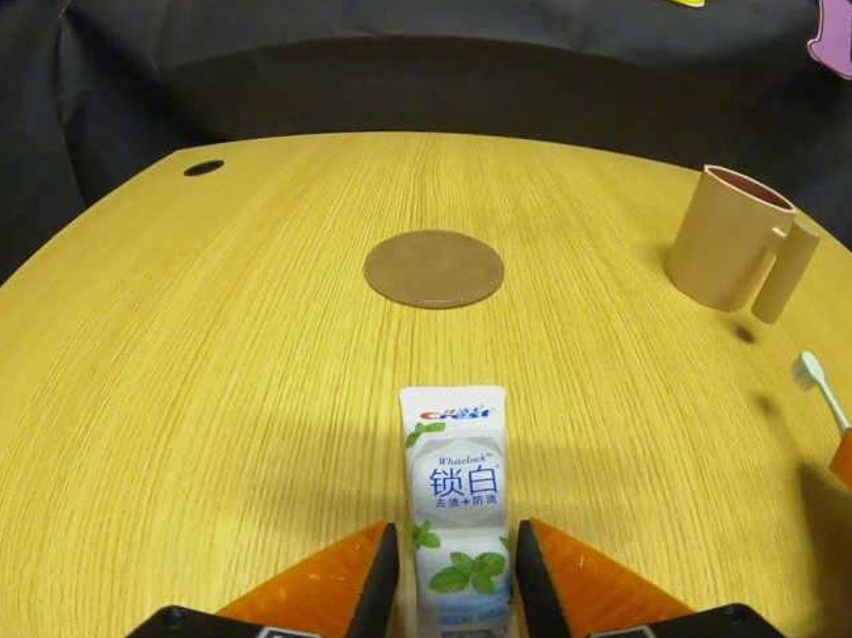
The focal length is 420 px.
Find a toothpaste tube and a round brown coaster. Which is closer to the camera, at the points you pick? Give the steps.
Toothpaste tube: pixel (457, 537), depth ≈ 12.6 cm
Round brown coaster: pixel (433, 269), depth ≈ 26.0 cm
Compare the depths: 12.6 < 26.0
Answer: toothpaste tube
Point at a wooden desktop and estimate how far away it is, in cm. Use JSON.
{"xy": [179, 366], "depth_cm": 18.6}
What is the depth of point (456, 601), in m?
0.115
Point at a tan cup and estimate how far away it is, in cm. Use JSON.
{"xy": [727, 238], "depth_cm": 21.5}
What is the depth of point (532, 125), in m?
0.493
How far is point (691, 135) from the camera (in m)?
0.488
